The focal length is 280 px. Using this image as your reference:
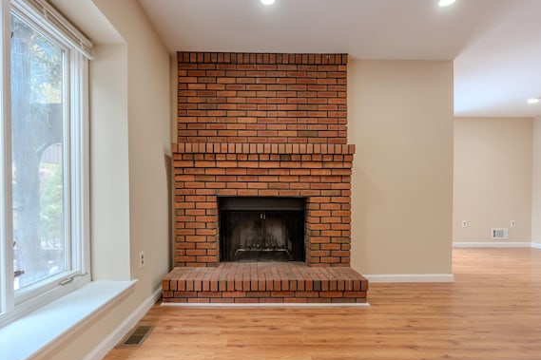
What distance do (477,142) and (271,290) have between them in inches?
186

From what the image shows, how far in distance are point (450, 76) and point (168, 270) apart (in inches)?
136

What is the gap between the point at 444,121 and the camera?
2956 mm

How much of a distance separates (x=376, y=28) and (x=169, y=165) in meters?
2.20

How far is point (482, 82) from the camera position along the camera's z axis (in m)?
3.45

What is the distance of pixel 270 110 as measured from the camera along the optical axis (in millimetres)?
2816

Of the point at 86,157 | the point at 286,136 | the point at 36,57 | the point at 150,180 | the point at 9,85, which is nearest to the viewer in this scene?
the point at 9,85

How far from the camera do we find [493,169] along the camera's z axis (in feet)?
16.2

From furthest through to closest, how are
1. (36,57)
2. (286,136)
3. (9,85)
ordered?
(286,136), (36,57), (9,85)

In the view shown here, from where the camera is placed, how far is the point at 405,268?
114 inches

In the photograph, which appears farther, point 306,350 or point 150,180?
point 150,180

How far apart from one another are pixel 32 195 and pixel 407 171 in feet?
10.0

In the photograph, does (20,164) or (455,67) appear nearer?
(20,164)

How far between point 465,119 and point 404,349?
4.68 meters

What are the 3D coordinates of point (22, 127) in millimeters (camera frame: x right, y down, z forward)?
(-1213, -254, 1353)

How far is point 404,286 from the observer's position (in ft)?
9.10

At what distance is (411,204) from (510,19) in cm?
170

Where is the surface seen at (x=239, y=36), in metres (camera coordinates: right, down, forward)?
(-0.28, -1.25, 2.48)

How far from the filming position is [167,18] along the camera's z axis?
2213mm

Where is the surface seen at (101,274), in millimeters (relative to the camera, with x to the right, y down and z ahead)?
(-1108, 617, 1794)

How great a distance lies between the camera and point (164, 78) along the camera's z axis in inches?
104

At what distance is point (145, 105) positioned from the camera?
2177 millimetres

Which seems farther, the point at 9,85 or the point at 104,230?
the point at 104,230
